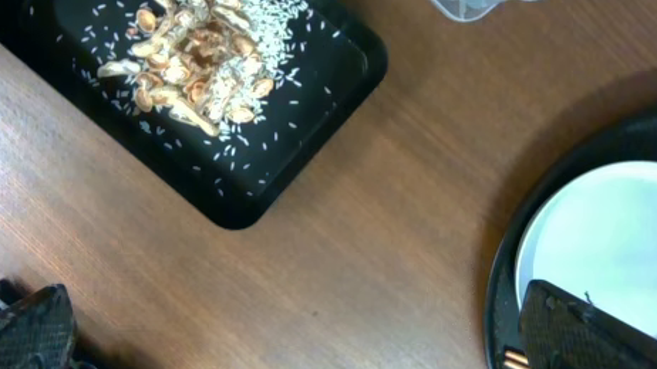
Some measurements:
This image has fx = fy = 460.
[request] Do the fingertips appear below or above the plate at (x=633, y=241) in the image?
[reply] below
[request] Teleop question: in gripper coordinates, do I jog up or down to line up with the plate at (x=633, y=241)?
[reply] down
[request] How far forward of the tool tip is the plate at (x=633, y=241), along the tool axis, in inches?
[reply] 9.5 inches
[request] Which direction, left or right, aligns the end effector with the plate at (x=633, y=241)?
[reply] right
